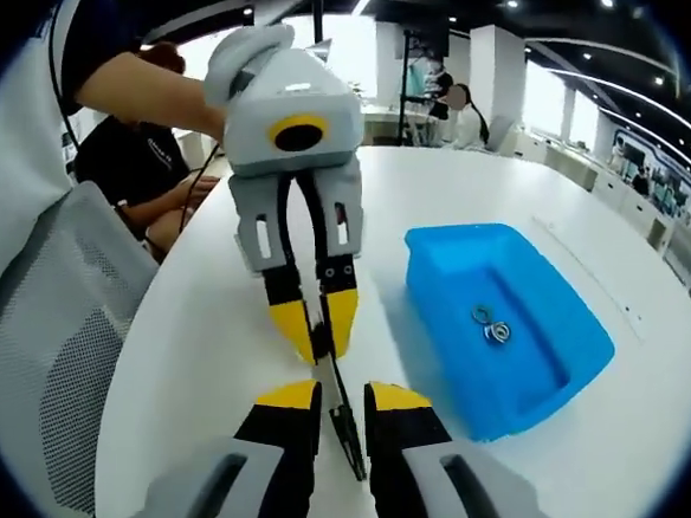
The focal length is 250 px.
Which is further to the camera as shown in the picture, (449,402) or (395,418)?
(449,402)

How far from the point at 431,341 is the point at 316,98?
6.82 inches

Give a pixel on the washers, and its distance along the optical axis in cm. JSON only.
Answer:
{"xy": [491, 325], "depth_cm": 17.2}

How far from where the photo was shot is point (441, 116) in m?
1.806

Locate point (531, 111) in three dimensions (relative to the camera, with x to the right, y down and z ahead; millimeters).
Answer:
(3409, -2763, 3026)

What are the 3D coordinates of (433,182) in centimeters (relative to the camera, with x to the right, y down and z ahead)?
(16.6, -14.5, 43.8)

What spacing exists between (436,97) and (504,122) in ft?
2.151

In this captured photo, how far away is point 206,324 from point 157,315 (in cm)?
6.6

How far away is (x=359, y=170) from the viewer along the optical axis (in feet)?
0.519

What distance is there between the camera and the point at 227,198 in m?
0.407

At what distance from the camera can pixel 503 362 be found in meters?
0.150

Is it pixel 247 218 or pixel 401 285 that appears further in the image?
pixel 401 285

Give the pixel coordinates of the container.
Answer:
(557, 371)

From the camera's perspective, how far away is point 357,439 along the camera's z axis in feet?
0.373

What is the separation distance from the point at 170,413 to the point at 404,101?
6.424 ft

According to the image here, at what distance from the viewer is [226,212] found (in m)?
0.361

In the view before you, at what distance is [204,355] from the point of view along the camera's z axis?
16.4 cm

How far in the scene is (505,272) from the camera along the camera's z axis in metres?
0.215

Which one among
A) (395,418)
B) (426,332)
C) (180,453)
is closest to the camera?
(395,418)
